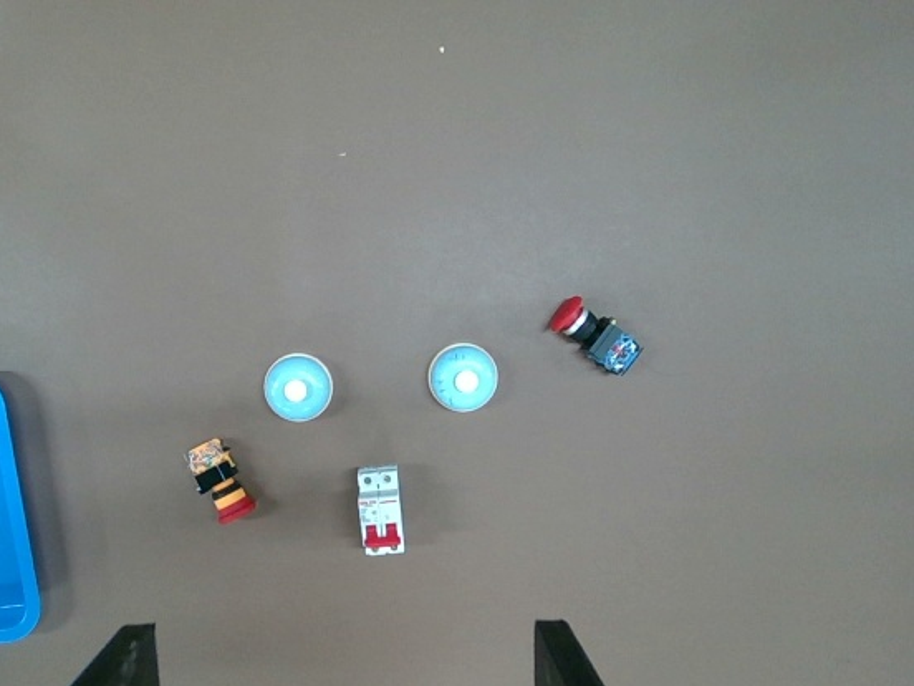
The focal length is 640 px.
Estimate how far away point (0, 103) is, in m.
0.586
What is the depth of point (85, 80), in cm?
58.2
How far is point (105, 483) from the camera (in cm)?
62.4
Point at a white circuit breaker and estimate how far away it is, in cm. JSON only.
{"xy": [381, 509], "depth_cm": 56.3}
